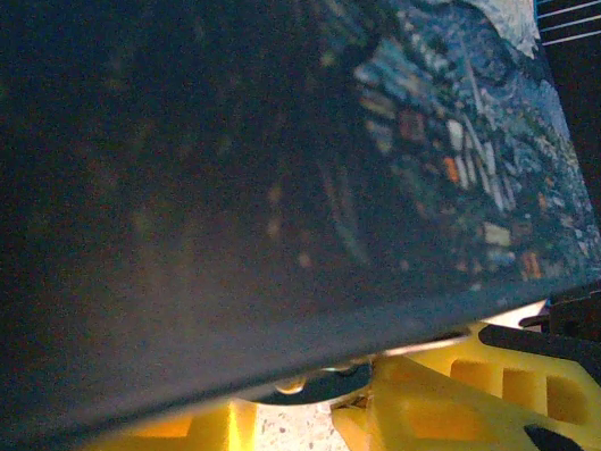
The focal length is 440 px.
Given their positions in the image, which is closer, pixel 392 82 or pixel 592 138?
pixel 392 82

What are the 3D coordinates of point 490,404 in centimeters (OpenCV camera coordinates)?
(2.9, 2.8, 6.8)

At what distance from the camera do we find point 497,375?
0.370 ft

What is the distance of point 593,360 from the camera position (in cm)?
11.5

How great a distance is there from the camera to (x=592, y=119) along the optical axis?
1.869 feet

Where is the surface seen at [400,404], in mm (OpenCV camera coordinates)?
(15, 28, 68)

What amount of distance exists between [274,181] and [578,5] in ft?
2.236

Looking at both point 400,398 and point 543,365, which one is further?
point 543,365

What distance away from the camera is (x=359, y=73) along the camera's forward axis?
2.48 inches

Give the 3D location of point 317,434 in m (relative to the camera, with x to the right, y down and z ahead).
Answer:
(0.007, 0.092, 0.196)

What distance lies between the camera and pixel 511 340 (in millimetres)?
116

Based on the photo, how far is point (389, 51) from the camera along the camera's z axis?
0.225 feet

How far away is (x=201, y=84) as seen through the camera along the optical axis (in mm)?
45

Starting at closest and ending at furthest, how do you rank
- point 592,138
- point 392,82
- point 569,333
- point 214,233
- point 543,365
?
point 214,233
point 392,82
point 543,365
point 569,333
point 592,138

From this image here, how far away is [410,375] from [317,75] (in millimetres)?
54

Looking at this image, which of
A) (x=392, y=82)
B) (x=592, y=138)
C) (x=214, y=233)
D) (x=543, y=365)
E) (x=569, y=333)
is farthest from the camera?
(x=592, y=138)

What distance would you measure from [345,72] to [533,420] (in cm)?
5.6

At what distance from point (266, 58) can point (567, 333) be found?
0.492 feet

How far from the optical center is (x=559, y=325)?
0.156 meters

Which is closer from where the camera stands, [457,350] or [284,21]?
[284,21]

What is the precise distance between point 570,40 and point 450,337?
61.6 cm

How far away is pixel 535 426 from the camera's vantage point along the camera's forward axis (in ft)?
0.205

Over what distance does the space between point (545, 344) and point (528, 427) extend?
63 mm
